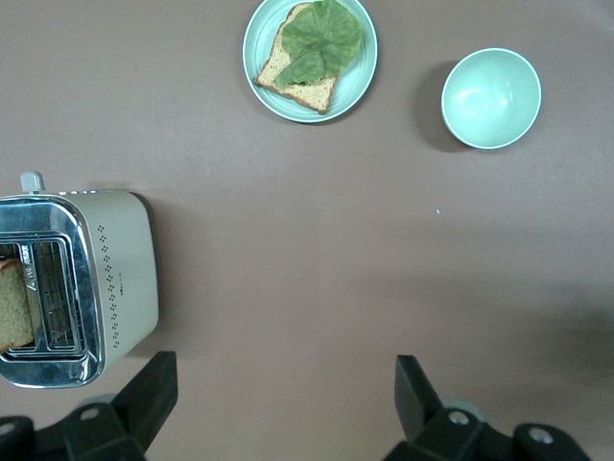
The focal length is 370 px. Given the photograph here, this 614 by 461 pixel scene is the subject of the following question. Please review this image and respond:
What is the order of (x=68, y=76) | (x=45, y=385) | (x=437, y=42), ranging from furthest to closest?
1. (x=68, y=76)
2. (x=437, y=42)
3. (x=45, y=385)

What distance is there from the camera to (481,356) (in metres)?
0.620

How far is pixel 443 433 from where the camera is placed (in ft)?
0.320

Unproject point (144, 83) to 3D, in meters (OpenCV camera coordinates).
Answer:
(-0.263, -0.240, 0.586)

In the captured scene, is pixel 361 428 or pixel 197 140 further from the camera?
pixel 361 428

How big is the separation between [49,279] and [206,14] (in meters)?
0.440

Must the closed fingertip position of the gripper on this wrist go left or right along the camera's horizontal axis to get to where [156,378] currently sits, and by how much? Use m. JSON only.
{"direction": "left", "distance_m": 0.044}

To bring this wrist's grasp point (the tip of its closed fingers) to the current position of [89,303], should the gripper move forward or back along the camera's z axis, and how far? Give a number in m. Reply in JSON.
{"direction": "forward", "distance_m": 0.294}

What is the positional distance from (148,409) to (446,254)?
1.804 feet

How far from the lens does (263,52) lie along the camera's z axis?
55.7 cm

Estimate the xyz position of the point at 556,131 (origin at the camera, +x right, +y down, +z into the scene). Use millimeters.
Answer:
(377, -158, 562)

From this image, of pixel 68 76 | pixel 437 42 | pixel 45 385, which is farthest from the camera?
pixel 68 76

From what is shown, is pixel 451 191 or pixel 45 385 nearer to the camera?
pixel 45 385

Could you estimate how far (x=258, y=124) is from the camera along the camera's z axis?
0.586 meters

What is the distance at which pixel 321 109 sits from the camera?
557mm

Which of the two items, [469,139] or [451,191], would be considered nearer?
[469,139]

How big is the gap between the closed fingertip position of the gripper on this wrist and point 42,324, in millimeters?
454

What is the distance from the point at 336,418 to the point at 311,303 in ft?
0.707

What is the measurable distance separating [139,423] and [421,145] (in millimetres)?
550

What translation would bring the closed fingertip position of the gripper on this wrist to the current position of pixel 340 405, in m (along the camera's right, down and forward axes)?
(0.063, 0.237, 0.484)

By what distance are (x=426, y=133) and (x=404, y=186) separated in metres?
0.088

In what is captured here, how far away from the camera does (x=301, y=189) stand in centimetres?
59.7

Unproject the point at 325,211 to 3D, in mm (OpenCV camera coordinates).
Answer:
(25, -37, 600)

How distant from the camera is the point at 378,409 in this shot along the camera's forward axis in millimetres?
645

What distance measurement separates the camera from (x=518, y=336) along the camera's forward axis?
61.2 cm

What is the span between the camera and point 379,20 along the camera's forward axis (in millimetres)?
553

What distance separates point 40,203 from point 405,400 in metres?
0.484
